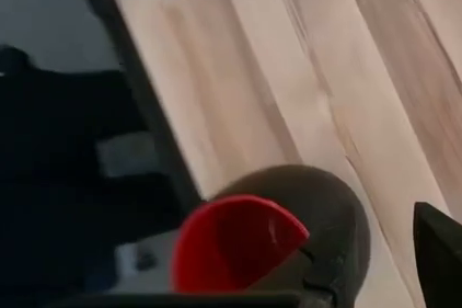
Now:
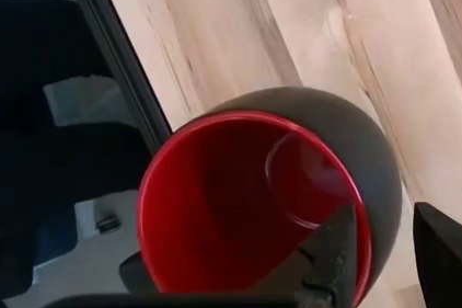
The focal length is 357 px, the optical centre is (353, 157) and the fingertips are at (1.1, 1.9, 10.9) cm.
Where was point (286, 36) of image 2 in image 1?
[286, 118]
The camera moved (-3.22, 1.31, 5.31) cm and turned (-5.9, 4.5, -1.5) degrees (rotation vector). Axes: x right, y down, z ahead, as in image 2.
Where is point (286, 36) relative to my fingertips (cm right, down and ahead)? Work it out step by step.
Match in image 1: (286, 118)
Lens distortion: small
Corrected for the turn = (286, 118) rotated by (5.9, -4.5, 1.5) degrees = (257, 77)
Parallax in y = 77 - 36 = 41 px
Pixels from centre = 77 - 157 = -80 px
Depth = (focal length * move down - pixels from centre * move ahead) / parallax = (357 * 1.31 - (-80) * 5.31) / 41 = (467.67 - (-424.8)) / 41 = 892.47 / 41 = 21.8 cm
Right of the camera = (x - centre x) * depth / focal length = (286 - 353) * 21.8 / 357 = -4.1 cm
Down from the camera = (y - centre y) * depth / focal length = (36 - 157) * 21.8 / 357 = -7.4 cm
From the fingertips = (right, down, depth) - fingertips = (-4.1, -7.4, 21.8) - (1.1, 1.9, 10.9) = (-5.2, -9.3, 10.9) cm
Is that point where the fingertips would close? no
